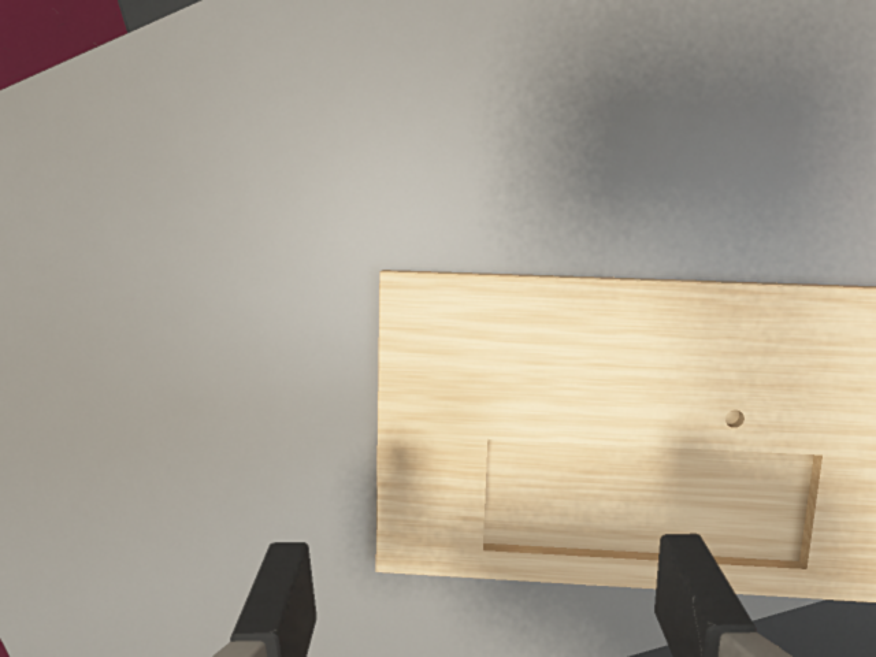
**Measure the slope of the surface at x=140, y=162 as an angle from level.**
0°

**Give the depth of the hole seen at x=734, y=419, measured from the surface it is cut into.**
0.005 m

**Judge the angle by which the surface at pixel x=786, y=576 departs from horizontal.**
0°

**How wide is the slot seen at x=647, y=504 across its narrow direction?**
0.046 m

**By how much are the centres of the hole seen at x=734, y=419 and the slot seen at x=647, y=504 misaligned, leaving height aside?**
0.046 m

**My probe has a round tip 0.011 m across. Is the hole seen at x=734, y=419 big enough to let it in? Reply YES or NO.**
NO

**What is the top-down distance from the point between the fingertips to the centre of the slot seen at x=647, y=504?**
0.068 m

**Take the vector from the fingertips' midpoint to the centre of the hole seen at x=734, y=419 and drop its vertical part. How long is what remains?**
0.094 m

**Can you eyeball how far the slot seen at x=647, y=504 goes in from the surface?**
0.006 m

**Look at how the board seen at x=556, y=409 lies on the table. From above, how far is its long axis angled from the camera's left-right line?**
2°

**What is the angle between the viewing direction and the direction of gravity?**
10°

